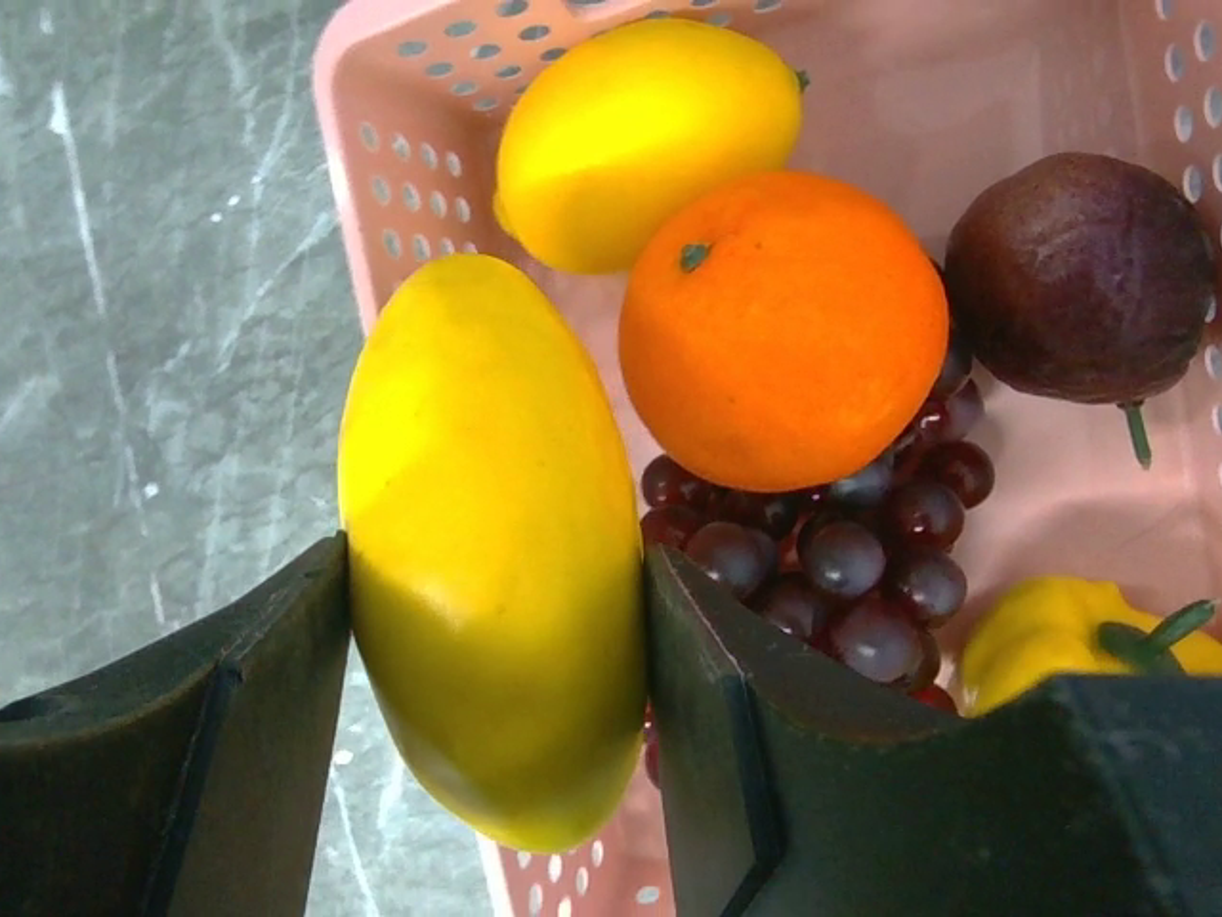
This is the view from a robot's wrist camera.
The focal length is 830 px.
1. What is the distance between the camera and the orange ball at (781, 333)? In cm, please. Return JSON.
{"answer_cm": 18.4}
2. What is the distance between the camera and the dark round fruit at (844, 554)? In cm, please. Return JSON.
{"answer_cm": 20.8}
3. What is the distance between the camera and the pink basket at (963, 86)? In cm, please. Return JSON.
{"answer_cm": 23.3}
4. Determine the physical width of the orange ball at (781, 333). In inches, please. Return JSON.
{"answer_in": 2.9}
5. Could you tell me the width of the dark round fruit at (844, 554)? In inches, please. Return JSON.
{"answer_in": 0.8}
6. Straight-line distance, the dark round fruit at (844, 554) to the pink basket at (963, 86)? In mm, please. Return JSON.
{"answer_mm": 139}
